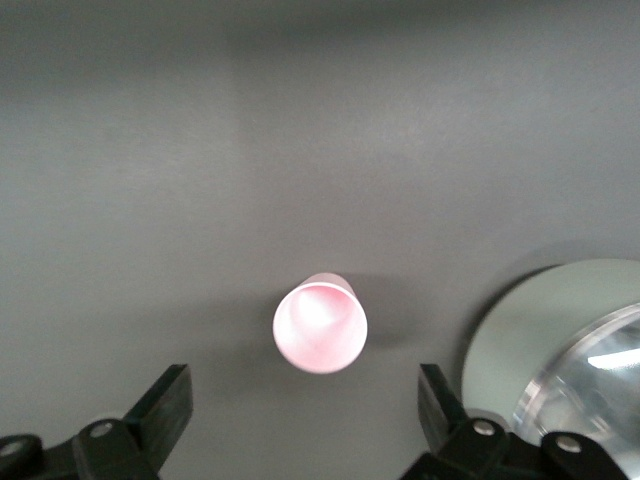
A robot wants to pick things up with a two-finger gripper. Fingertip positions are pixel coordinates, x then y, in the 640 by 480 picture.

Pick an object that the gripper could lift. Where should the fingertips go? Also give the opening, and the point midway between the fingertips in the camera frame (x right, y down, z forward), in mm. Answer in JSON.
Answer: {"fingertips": [[278, 298], [371, 315]], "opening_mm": 90, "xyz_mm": [2, 62, 368]}

